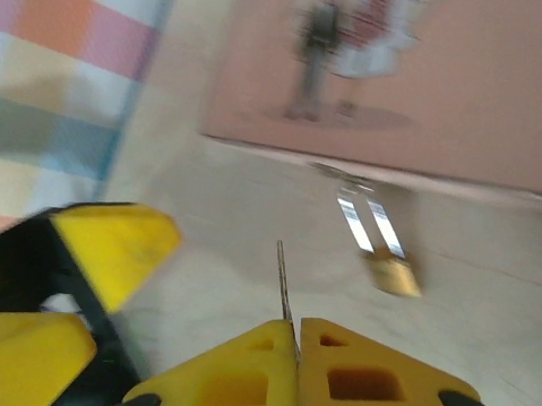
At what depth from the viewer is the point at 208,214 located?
0.436 meters

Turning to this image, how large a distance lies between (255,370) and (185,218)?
1.337ft

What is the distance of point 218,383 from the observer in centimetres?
7.4

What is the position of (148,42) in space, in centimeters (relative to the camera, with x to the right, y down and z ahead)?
(-19.3, -25.5, 69.9)

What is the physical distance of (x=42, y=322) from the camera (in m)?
0.134

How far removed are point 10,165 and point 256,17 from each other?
21.47 inches

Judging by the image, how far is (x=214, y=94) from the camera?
0.968 ft

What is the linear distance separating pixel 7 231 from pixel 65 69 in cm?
50.9

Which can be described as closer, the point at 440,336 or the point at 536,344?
the point at 536,344

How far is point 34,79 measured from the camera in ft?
2.088

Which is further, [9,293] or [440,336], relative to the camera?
[440,336]

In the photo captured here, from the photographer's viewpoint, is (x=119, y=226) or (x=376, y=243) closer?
(x=119, y=226)

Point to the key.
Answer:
[284, 284]

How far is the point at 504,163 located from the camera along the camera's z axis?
0.141 meters

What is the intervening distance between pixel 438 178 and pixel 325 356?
0.104m

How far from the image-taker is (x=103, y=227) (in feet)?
0.735

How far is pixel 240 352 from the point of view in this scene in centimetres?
7.8

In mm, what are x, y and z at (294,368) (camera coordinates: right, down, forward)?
(4, 26, 72)
